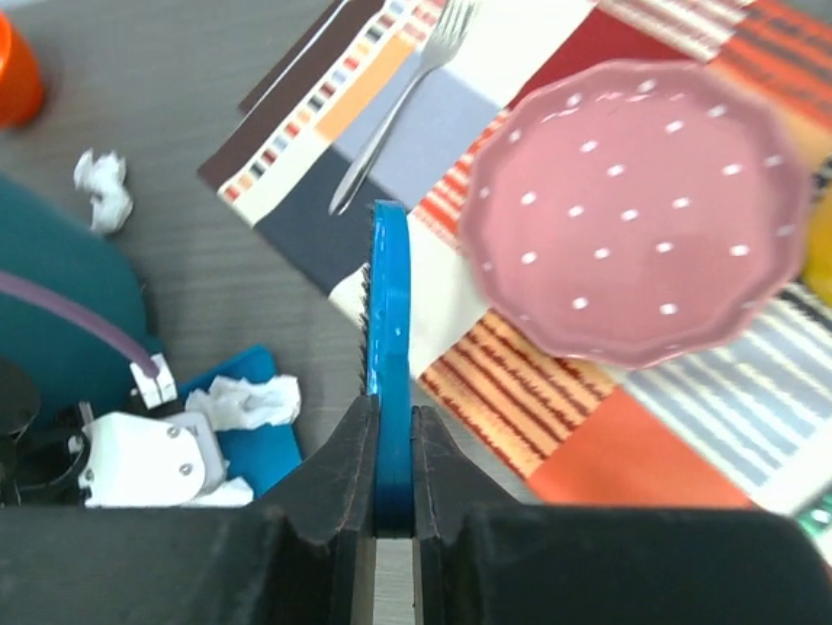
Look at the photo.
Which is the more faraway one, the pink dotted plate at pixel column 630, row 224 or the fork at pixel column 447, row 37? fork
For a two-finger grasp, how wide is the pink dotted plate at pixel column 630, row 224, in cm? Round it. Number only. 19
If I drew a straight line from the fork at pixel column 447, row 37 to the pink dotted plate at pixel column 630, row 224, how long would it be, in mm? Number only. 204
